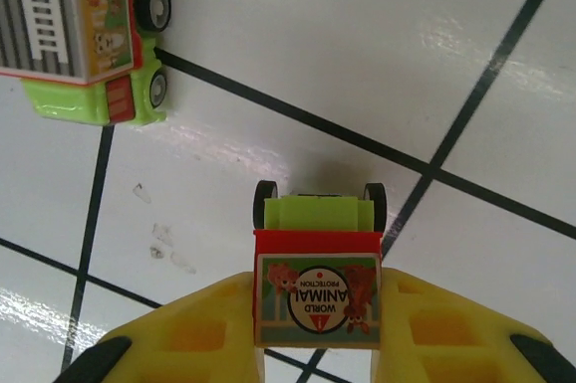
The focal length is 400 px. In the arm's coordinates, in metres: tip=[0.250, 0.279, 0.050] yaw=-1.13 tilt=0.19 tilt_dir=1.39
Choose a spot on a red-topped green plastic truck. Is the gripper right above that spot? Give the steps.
Red-topped green plastic truck: at (316, 211)
Spot straight below the gripper: (316, 294)
Error right in the image ≈ 0.000 m
Error up in the image ≈ 0.022 m
Image right, in the arm's axes = (cos(yaw), sin(yaw)) = (cos(-1.13), sin(-1.13)) = (0.427, -0.904)
Image up, in the arm's axes = (-sin(yaw), cos(yaw)) = (0.904, 0.427)
Move = error right · image right + error up · image up = 0.000 · (0.427, -0.904) + 0.022 · (0.904, 0.427) = (0.020, 0.009) m
Target = tip + move = (0.250, 0.279) + (0.020, 0.009) = (0.270, 0.288) m
Distance to move = √(0.020² + 0.009²) = 0.022 m
Lined up (within 0.02 m)? 0.022 ≥ 0.02, so no
